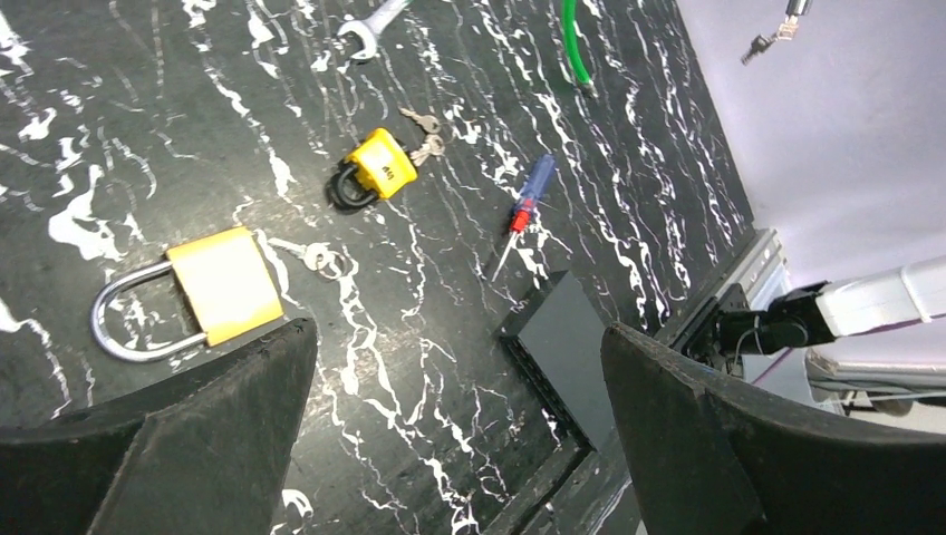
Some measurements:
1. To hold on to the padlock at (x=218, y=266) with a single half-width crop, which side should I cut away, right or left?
Right.
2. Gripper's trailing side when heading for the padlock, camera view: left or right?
Right.
